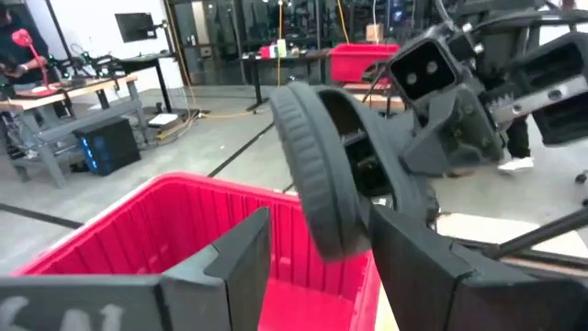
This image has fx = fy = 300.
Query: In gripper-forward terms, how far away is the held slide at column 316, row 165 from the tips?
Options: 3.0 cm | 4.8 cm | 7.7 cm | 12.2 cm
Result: 3.0 cm
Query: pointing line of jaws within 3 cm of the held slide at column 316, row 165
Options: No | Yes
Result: Yes
